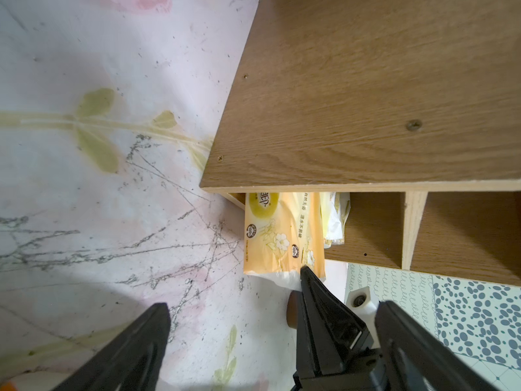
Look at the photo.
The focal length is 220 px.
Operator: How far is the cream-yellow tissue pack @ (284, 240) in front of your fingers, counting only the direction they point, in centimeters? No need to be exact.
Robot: about 9cm
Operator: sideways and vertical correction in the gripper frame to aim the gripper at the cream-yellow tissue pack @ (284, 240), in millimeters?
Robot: 10mm to the right, then 35mm down
